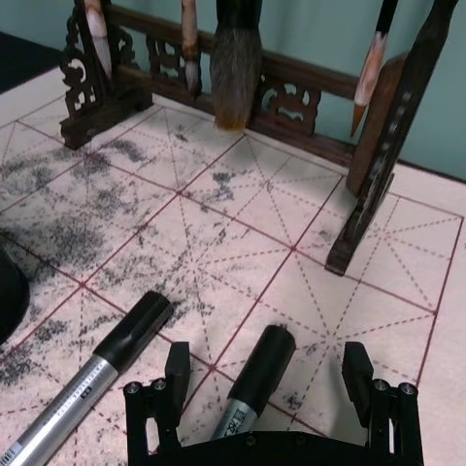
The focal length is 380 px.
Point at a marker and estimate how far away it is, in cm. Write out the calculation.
Pixel: (133, 332)
Edge pixels: (74, 376), (99, 398)
Apparent size = √((99 − 74)² + (398 − 376)²) = 33 px
Real size ≈ 1.6 cm
Distance = focal length × real size / apparent size = 380 × 1.6 / 33 = 18.4 cm
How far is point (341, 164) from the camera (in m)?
0.252
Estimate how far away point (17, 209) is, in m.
0.279
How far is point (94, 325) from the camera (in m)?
0.220
